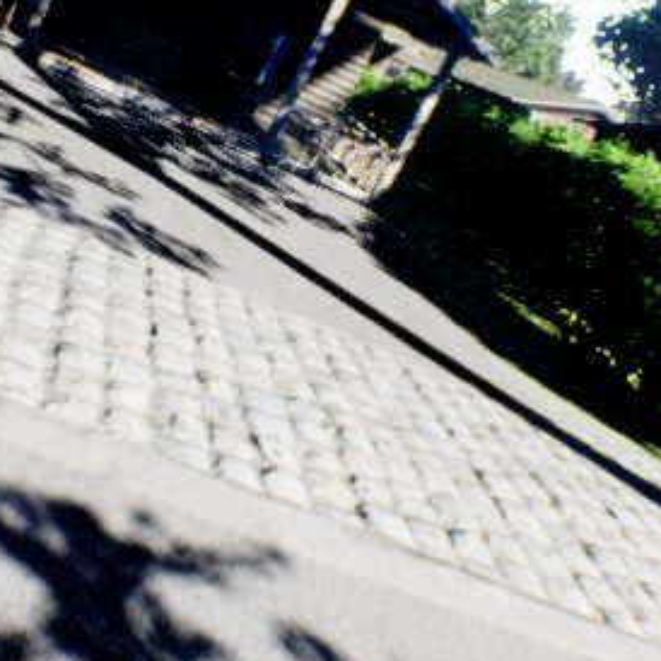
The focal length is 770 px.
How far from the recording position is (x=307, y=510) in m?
4.96

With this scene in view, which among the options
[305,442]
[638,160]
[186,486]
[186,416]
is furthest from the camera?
[638,160]

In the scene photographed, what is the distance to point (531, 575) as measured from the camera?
5824 millimetres

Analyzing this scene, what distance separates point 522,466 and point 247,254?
3.61m

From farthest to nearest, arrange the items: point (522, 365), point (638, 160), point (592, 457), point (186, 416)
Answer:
point (638, 160)
point (522, 365)
point (592, 457)
point (186, 416)

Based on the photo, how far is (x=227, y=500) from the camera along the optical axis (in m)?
4.60

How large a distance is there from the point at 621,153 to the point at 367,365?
7.92m

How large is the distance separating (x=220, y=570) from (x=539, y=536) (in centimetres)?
305

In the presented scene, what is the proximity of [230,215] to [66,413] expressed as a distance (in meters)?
6.04

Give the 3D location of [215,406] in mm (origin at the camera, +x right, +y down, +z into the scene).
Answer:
(-810, 492, 5374)

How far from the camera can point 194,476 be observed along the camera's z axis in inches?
181

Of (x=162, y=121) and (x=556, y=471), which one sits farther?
(x=162, y=121)

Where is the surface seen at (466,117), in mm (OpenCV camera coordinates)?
(4030, -6615, 23990)

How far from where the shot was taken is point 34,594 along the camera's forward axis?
10.8 feet

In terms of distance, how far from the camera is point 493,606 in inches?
206

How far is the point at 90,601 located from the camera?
11.2 ft

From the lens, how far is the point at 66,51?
575 inches

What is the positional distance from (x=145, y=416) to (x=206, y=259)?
3517 mm

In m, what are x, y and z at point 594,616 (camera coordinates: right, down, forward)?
(1.61, 1.76, 5.83)

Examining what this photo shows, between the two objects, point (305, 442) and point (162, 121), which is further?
point (162, 121)

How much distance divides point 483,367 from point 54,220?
17.6 ft

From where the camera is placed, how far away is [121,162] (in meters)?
9.75

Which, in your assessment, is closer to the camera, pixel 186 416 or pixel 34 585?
pixel 34 585
